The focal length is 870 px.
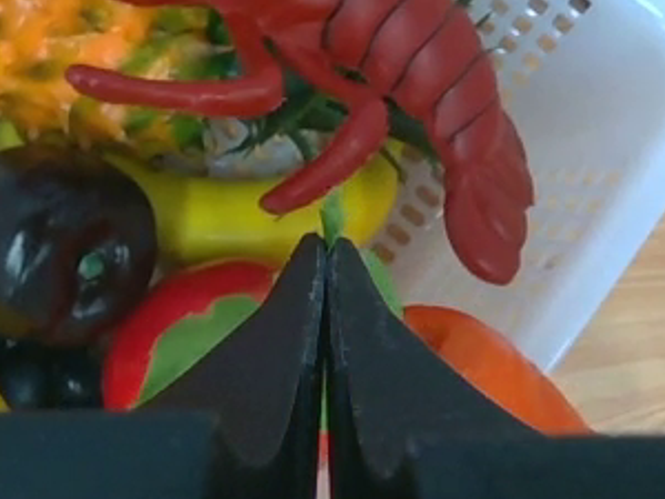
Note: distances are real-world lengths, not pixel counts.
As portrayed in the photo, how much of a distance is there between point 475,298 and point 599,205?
49mm

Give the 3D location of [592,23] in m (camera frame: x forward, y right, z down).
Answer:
(0.267, 0.082, -0.071)

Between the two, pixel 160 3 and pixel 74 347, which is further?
pixel 74 347

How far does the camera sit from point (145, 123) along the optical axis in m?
0.271

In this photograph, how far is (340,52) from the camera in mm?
234

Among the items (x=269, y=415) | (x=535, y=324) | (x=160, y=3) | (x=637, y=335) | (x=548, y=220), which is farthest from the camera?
(x=637, y=335)

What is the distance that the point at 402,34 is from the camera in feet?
0.774

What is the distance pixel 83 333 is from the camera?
26.3cm

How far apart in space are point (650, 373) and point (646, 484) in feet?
1.104

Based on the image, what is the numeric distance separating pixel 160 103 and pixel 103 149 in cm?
8.7

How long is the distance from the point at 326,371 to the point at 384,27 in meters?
0.154

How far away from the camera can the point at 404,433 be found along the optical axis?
74 mm

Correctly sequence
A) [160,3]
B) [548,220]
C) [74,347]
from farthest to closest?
[74,347] → [548,220] → [160,3]

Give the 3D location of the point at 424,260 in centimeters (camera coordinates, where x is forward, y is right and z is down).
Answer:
(32.5, 3.4, 0.4)

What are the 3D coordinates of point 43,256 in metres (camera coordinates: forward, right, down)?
(0.245, -0.081, 0.002)

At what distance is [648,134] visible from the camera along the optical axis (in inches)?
9.87

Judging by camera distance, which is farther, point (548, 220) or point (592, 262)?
point (548, 220)

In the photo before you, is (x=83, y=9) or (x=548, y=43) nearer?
(x=83, y=9)

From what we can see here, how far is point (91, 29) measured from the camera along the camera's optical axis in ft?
0.815

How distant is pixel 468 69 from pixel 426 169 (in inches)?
3.62

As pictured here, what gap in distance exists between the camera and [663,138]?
0.246m

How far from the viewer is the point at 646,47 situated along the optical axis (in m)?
0.254

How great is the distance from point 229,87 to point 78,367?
0.135 meters
